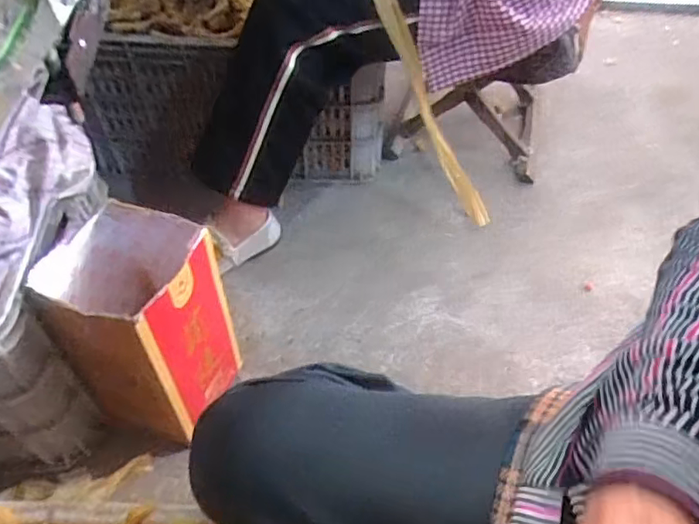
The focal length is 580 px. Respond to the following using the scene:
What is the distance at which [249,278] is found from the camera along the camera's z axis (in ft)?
2.997

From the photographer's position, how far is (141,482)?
28.57 inches

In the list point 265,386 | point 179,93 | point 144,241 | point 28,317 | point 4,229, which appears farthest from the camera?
point 179,93

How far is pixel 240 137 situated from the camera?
1.009 metres

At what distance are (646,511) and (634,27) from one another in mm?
1250

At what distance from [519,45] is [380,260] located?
40.6cm

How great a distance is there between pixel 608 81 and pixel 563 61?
39.3 centimetres

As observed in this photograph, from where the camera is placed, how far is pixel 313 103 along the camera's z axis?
2.755 feet

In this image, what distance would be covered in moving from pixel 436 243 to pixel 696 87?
0.679m

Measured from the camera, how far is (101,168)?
1.077m

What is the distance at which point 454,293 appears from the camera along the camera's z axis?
930mm

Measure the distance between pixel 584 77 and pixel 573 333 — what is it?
0.551 meters

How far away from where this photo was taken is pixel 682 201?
102.8 centimetres

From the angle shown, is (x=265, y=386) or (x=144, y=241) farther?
(x=144, y=241)

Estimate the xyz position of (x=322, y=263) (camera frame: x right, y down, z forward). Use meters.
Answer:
(-0.045, 0.003, 0.965)

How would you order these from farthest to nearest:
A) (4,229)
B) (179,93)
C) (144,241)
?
(179,93), (144,241), (4,229)

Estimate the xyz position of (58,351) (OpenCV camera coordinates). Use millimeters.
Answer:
(-311, 96, 641)

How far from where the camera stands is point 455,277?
94.9cm

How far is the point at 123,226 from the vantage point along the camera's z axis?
2.198 ft

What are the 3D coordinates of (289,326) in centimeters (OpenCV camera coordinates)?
(-9.0, 9.8, 88.5)

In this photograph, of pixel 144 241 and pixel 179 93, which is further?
pixel 179 93

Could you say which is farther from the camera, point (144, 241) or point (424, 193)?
point (424, 193)

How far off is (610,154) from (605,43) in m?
0.240
